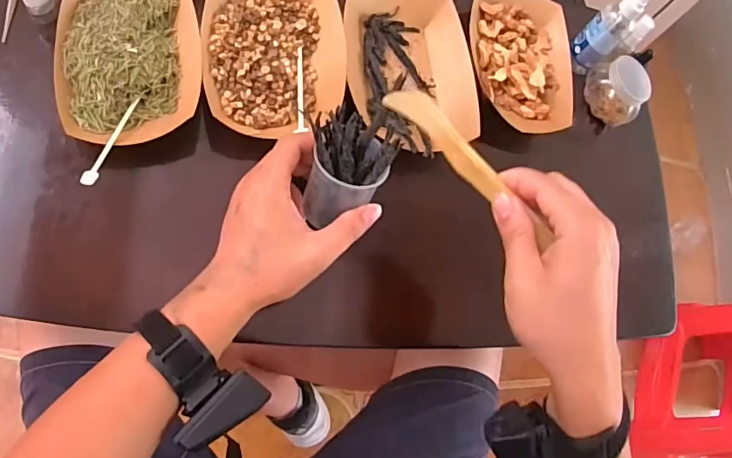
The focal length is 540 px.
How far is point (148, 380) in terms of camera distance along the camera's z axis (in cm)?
31.3

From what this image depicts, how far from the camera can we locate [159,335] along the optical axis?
0.329m

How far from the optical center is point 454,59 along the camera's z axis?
18.94 inches

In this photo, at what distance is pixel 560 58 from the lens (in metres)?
0.523

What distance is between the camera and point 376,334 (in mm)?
570

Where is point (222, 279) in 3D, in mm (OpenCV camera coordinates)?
(-97, 35, 355)

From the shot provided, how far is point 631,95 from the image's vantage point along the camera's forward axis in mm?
500

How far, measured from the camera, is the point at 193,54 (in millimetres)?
410

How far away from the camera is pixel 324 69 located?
1.483 ft

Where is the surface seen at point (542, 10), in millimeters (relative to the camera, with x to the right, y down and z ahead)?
(205, -230, 532)

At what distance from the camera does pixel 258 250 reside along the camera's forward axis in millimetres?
356

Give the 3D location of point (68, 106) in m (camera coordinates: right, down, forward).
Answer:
(-0.234, -0.098, 0.371)
